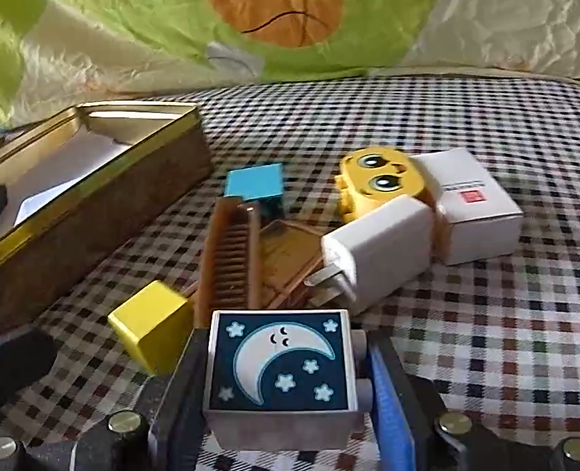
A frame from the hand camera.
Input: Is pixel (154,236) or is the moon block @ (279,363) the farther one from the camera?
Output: pixel (154,236)
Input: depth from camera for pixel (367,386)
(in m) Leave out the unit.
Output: 0.101
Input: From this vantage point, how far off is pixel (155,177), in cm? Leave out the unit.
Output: 27.4
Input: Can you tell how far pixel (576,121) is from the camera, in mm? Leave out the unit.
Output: 312
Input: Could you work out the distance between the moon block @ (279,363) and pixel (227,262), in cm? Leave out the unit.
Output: 8.2
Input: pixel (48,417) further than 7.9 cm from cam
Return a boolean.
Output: True
